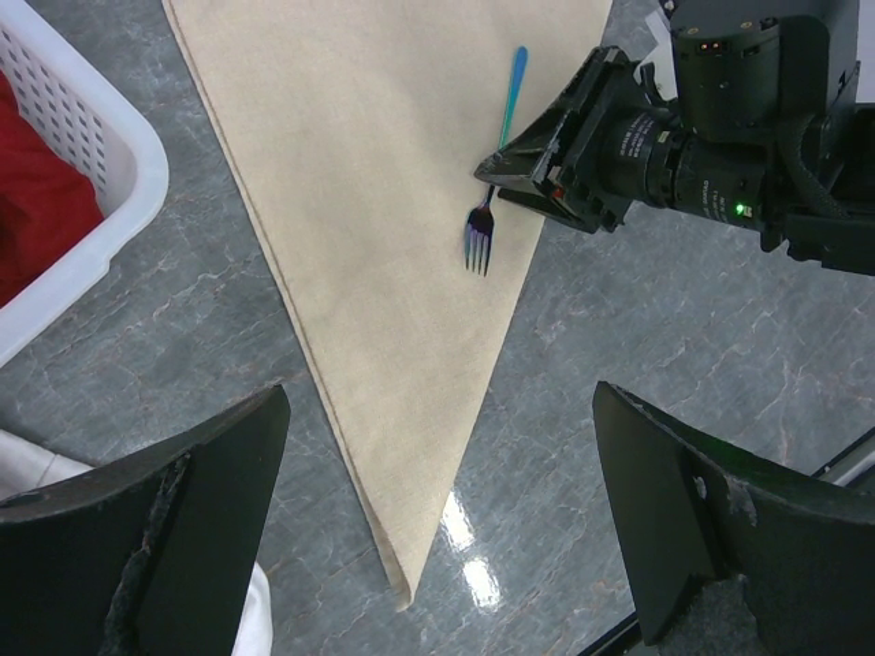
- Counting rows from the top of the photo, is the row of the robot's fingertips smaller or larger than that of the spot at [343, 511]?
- The row number is smaller for the robot's fingertips.
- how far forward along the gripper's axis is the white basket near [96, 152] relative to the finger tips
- 17.3 cm in the pointing direction.
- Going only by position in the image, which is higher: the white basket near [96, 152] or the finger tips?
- In the image, the white basket near [96, 152] appears higher than the finger tips.
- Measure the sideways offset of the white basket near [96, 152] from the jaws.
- 18.4 cm to the left, roughly.
